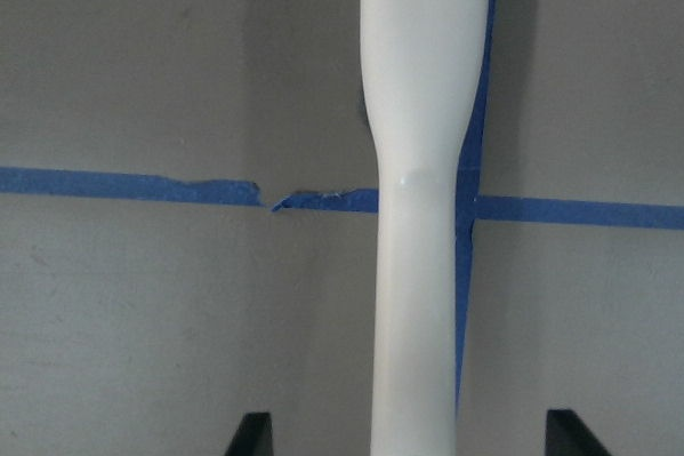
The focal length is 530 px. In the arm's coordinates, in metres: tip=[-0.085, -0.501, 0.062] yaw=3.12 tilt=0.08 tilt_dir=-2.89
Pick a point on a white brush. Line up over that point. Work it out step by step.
White brush: at (423, 9)
Spot straight below the gripper: (407, 430)
Offset right in the image: about 0.007 m
Offset up in the image: about 0.123 m
Image right, in the arm's axes = (cos(yaw), sin(yaw)) = (cos(3.12), sin(3.12)) = (-1.000, 0.022)
Image up, in the arm's axes = (-sin(yaw), cos(yaw)) = (-0.022, -1.000)
Move = offset right * image right + offset up * image up = 0.007 * (-1.000, 0.022) + 0.123 * (-0.022, -1.000) = (-0.010, -0.123) m
New position = tip + move = (-0.085, -0.501) + (-0.010, -0.123) = (-0.095, -0.624) m
Distance to move = sqrt((-0.010)^2 + (-0.123)^2) = 0.123 m
Lined up before the move (within 0.02 m)? 0.123 >= 0.02, so no
